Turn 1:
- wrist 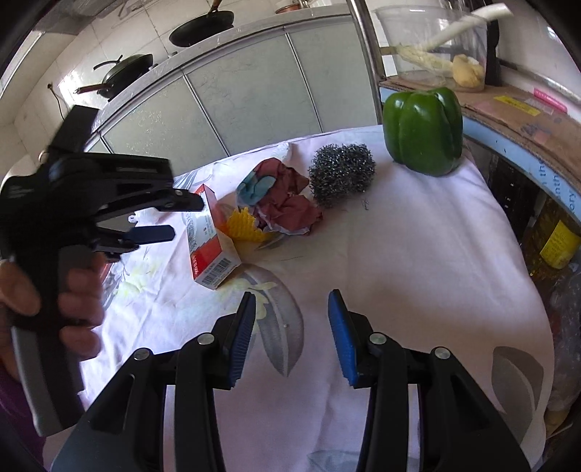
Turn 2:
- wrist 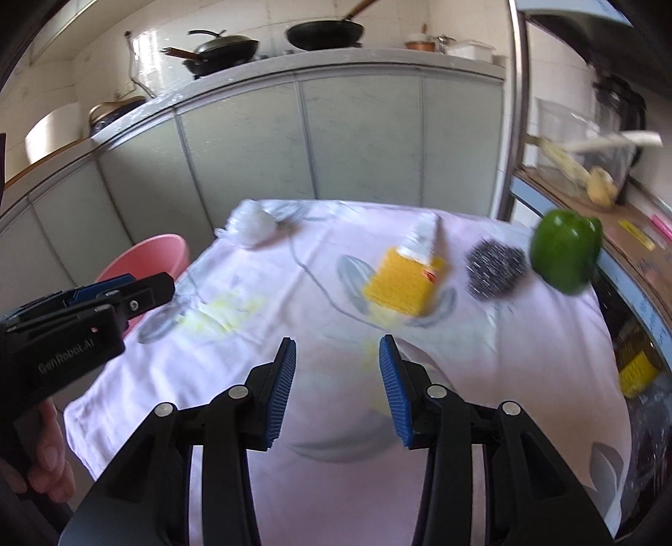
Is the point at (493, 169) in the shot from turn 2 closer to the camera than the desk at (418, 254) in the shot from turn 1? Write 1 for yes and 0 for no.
0
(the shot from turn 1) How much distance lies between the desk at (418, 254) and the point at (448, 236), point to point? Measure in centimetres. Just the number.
3.1
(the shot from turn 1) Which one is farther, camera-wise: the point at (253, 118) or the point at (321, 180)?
point at (253, 118)
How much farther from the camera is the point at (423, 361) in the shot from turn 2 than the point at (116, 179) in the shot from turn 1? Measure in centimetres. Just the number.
9.2
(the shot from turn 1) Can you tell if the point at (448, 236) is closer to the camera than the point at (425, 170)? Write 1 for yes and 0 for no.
1
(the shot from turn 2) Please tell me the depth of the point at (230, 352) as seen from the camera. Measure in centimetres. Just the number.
20.8
